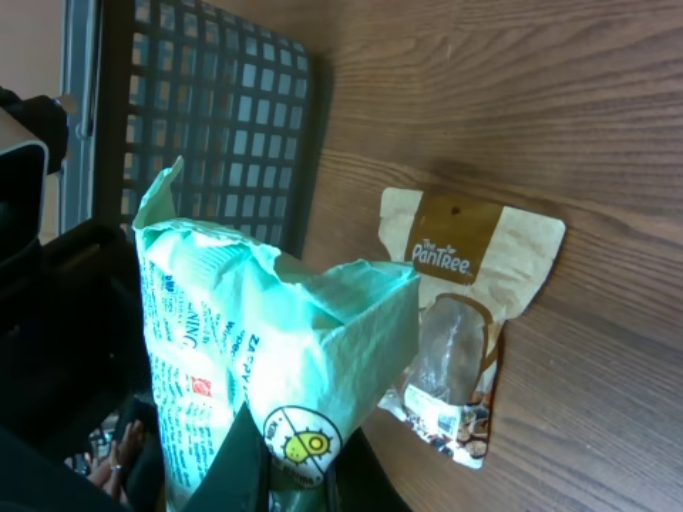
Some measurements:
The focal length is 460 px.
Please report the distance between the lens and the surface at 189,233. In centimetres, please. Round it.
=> Somewhere near 10 cm.
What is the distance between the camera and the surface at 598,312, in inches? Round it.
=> I'd say 13 in.
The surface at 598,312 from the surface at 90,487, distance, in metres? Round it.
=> Roughly 0.32 m in a straight line.
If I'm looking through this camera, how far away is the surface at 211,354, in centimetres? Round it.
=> 10 cm from the camera.
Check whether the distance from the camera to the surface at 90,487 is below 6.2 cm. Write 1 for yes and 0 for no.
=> 0
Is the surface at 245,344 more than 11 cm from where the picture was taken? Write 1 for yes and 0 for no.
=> 0
